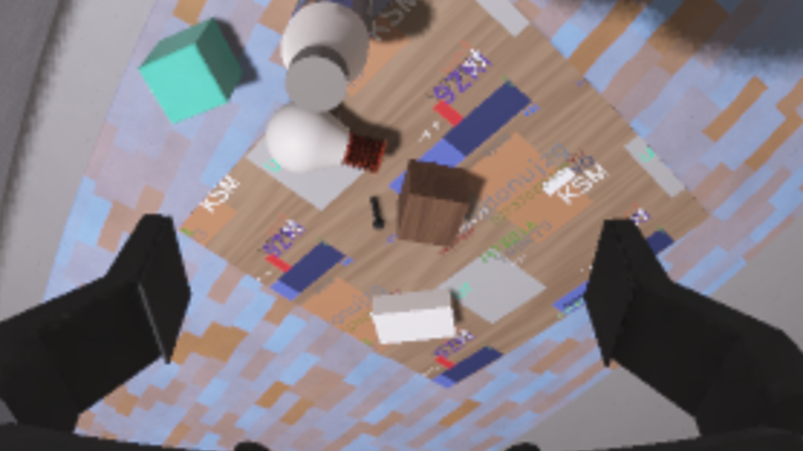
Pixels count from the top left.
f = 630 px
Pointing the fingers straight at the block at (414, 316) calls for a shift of 0.7 inches right and 12.6 inches down.
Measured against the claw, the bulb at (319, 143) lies left.
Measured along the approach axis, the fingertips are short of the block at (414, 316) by 11.2 inches.
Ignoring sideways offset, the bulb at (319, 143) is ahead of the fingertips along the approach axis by 10.1 inches.
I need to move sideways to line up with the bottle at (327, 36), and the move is 1.2 inches left.
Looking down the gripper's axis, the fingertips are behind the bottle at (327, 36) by 7.7 inches.
